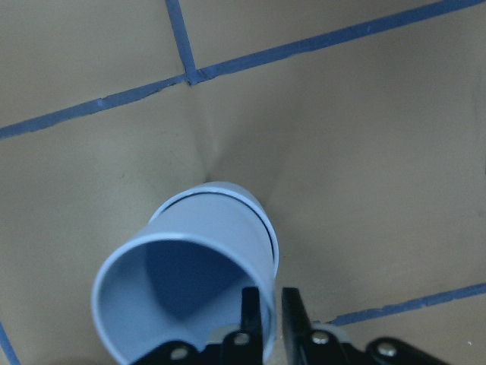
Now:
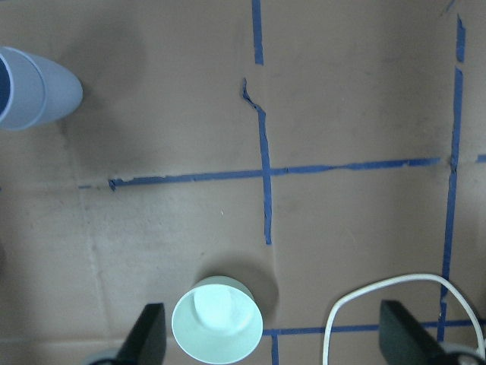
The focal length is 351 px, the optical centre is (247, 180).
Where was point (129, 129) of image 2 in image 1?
[326, 252]
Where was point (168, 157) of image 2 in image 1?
[385, 281]
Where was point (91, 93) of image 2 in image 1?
[267, 213]
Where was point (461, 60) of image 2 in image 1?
out of view
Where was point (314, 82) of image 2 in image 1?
out of view
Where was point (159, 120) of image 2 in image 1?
[370, 232]
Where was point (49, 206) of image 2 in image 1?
out of view
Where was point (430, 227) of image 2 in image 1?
out of view
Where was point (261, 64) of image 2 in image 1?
out of view
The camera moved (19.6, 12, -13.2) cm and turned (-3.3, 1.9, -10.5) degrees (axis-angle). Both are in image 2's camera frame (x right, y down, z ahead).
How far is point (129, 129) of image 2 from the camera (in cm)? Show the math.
In image 1: (326, 252)
Lens distortion: small
With the camera's turn undone = (326, 252) rotated by (3.3, -1.9, 10.5) degrees = (301, 243)
Parallax in x = 301 − 129 = 172 px
Pixels from centre = 301 − 247 = 54 px
Depth = (focal length × move right − pixels from centre × move ahead) / parallax = (351 × 19.6 − 54 × (-13.2)) / 172 = (6879.6 − (-712.8)) / 172 = 7592.4 / 172 = 44.1 cm
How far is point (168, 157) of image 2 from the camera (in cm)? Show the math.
In image 1: (385, 281)
Lens distortion: small
With the camera's turn undone = (385, 281) rotated by (3.3, -1.9, 10.5) degrees = (351, 280)
Parallax in x = 351 − 168 = 183 px
Pixels from centre = 351 − 247 = 104 px
Depth = (focal length × move right − pixels from centre × move ahead) / parallax = (351 × 19.6 − 104 × (-13.2)) / 183 = (6879.6 − (-1372.8)) / 183 = 8252.4 / 183 = 45.1 cm
